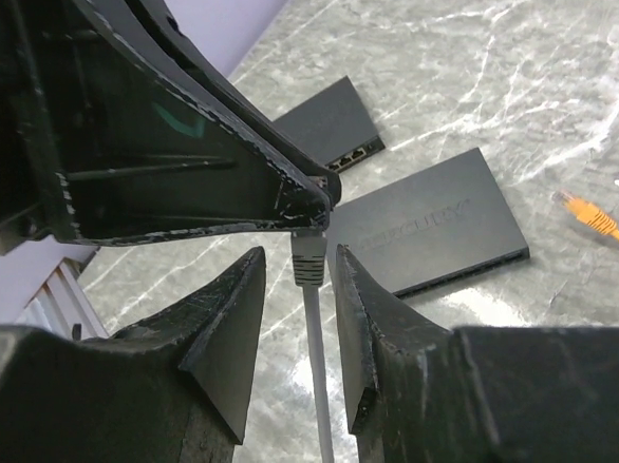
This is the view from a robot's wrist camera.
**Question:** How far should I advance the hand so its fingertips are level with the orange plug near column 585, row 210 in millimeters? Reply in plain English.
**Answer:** Along where the gripper points, the separation between its tips and the orange plug near column 585, row 210 is 106 mm.

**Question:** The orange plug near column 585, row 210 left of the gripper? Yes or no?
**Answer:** No.

